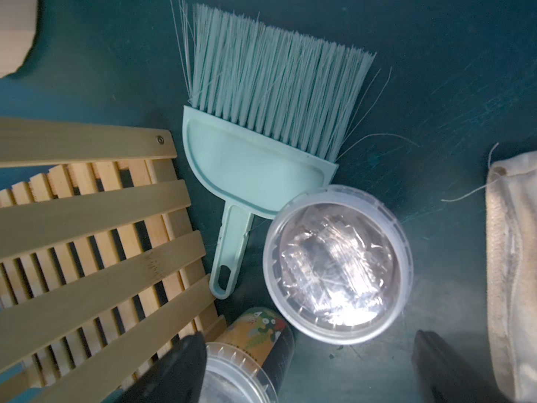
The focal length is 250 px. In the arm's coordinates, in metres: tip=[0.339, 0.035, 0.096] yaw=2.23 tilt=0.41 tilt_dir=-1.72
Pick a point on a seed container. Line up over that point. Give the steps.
Seed container: at (337, 264)
Where the gripper would land: (323, 313)
Gap right in the image ≈ 0.007 m
Gap up in the image ≈ 0.024 m
Image right, in the arm's axes = (cos(yaw), sin(yaw)) = (cos(2.23), sin(2.23)) = (-0.612, 0.790)
Image up, in the arm's axes = (-sin(yaw), cos(yaw)) = (-0.790, -0.612)
Move = gap right * image right + gap up * image up = 0.007 * (-0.612, 0.790) + 0.024 * (-0.790, -0.612) = (-0.023, -0.009) m
New position = tip + move = (0.339, 0.035) + (-0.023, -0.009) = (0.316, 0.026) m
Length of the move = sqrt((-0.023)^2 + (-0.009)^2) = 0.025 m
Lined up before the move (within 0.02 m)? 0.025 >= 0.02, so no
